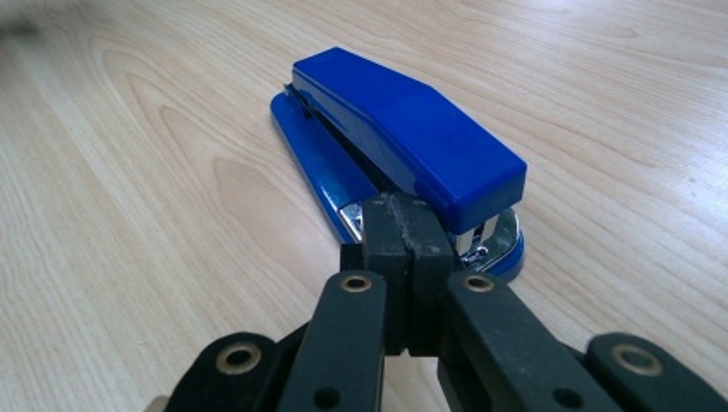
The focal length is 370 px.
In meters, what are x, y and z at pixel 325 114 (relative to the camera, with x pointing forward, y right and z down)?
(0.160, -0.016, -0.039)

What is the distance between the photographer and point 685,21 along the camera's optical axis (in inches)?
8.55

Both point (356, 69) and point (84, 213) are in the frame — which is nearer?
point (356, 69)

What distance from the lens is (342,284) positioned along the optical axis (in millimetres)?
70

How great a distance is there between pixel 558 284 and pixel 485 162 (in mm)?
69

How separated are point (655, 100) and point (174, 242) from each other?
23.2 cm

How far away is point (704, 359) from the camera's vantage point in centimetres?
11.3

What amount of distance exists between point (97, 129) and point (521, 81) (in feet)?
0.754

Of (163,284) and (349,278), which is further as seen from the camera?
(163,284)

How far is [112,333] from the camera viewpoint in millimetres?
133

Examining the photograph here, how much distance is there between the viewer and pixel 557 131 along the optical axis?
174mm

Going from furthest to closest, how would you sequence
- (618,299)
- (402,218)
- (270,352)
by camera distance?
(618,299) > (402,218) > (270,352)

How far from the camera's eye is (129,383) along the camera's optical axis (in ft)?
0.401

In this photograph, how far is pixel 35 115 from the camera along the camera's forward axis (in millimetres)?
213

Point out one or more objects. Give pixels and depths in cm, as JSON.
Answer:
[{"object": "stapler", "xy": [404, 145], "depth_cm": 9.6}]

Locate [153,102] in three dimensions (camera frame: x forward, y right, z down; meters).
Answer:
(0.212, -0.119, -0.059)

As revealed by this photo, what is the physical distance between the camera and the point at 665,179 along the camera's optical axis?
0.153 metres

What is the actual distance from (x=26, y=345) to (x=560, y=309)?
18.8cm
